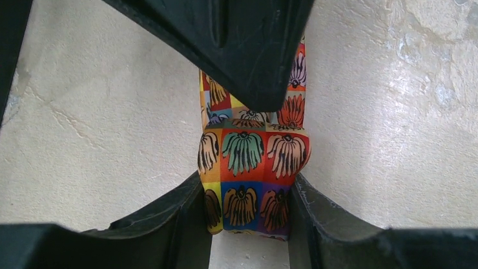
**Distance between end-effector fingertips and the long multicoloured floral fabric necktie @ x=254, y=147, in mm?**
Approximately 36 millimetres.

